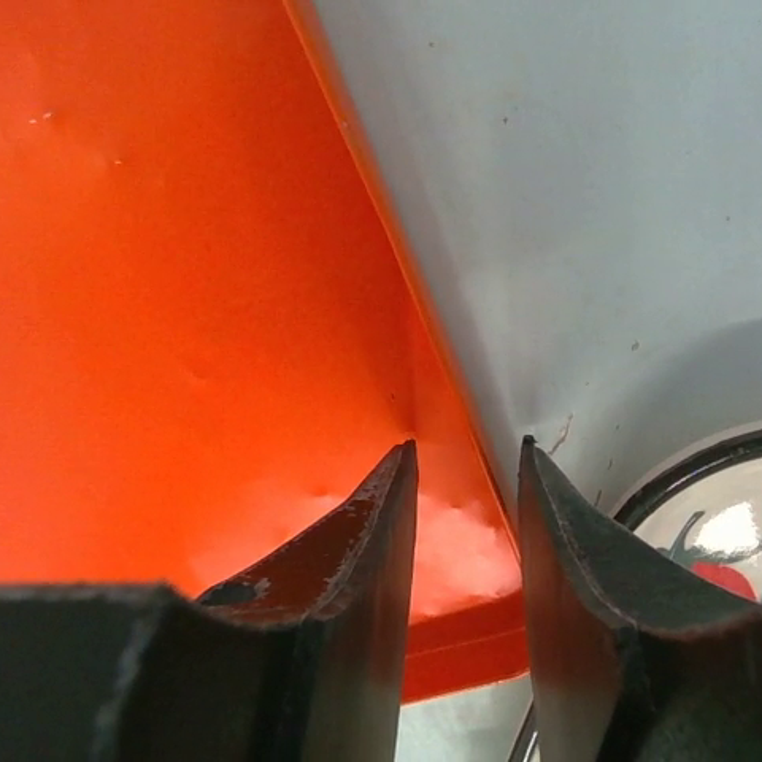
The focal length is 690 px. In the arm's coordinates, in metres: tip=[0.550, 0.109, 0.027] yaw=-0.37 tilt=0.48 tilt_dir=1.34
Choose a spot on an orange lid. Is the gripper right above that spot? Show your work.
Orange lid: pixel (34, 286)
Spot straight below the gripper: (469, 439)
Error right in the image ≈ -0.093 m
Error up in the image ≈ 0.036 m
Image right, in the arm's axes = (cos(yaw), sin(yaw)) = (cos(-0.37), sin(-0.37)) = (0.932, -0.362)
Image up, in the arm's axes = (-sin(yaw), cos(yaw)) = (0.362, 0.932)
Move = error right * image right + error up * image up = -0.093 * (0.932, -0.362) + 0.036 * (0.362, 0.932) = (-0.074, 0.067) m
New position = tip + move = (0.550, 0.109) + (-0.074, 0.067) = (0.476, 0.176) m
Distance to move = sqrt((-0.074)^2 + 0.067^2) = 0.100 m
Lined up (within 0.02 m)? 0.100 >= 0.02, so no
